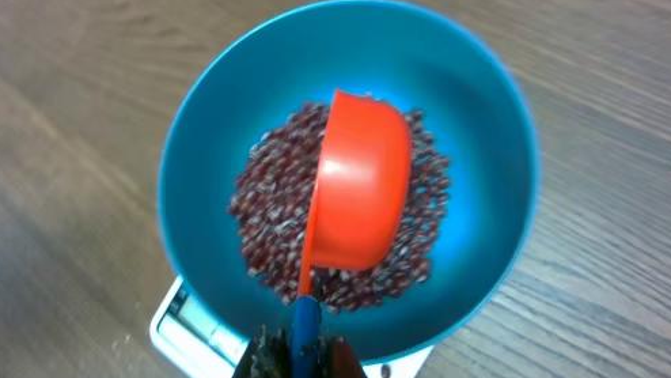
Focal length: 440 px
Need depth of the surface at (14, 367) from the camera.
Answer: 30.3 centimetres.
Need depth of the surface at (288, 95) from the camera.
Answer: 26.0 centimetres.
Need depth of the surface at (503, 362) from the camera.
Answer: 25.1 centimetres.
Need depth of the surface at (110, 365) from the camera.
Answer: 29.1 centimetres.
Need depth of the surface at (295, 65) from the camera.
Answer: 24.4 centimetres.
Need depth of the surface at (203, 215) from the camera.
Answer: 23.0 centimetres.
